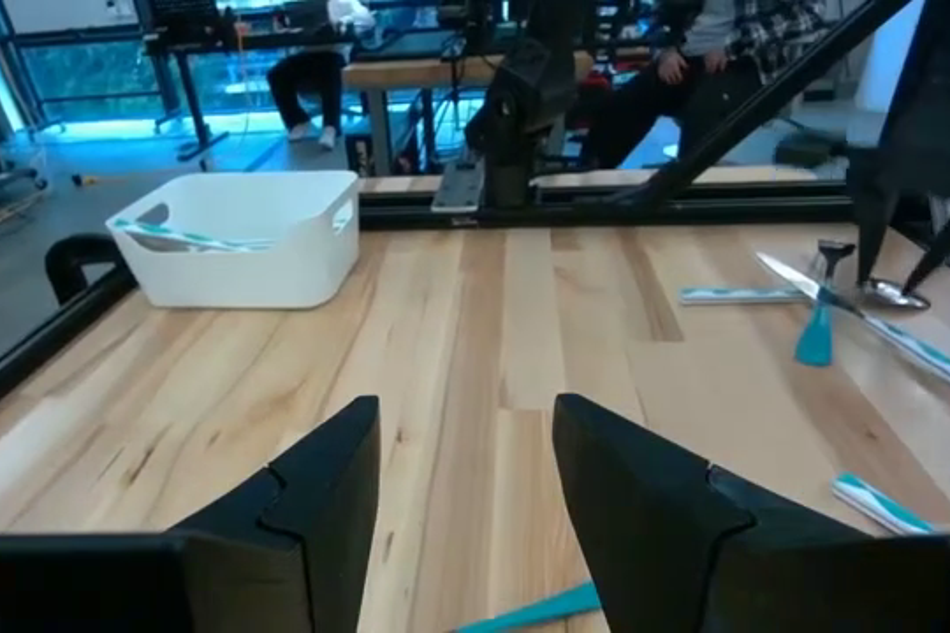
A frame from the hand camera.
To bring the fingertips to the teal-and-white striped handle @ (857, 493), the gripper must move 0.20 metres right, 0.12 metres down and 0.13 metres forward.
The arm's lateral step to align the jaws with the knife @ (915, 349) is 0.31 metres right.
